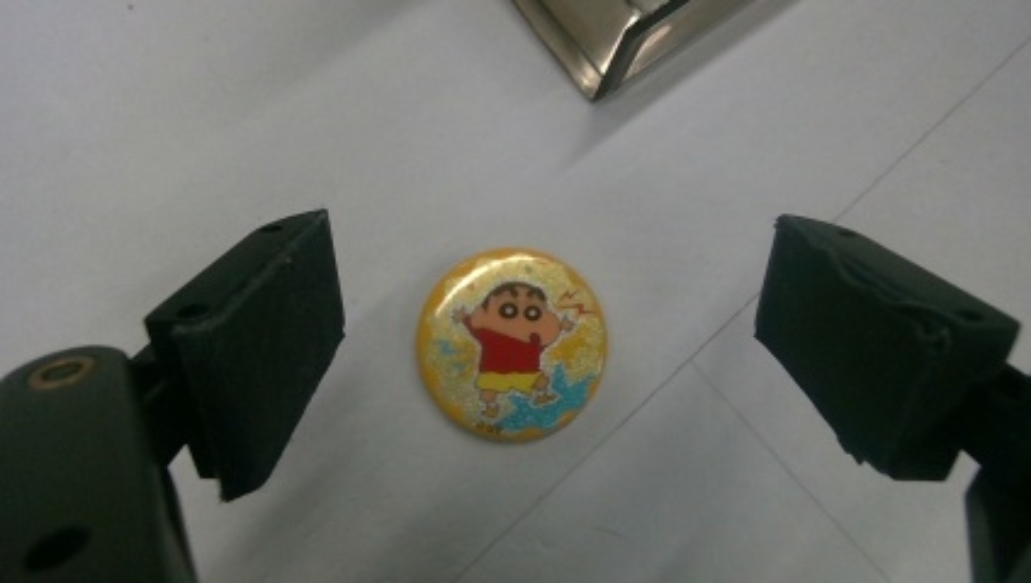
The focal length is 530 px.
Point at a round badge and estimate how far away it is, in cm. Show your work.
Pixel: (509, 343)
Endpoints: (511, 251), (511, 440)
Span in pixels = 440 - 251 = 189 px
Real span: about 4.3 cm
Distance from the camera = focal length * real span / span in pixels = 530 * 4.3 / 189 = 12.1 cm
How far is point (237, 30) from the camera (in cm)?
13.8
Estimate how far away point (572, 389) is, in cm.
11.9
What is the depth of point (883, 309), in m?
0.07
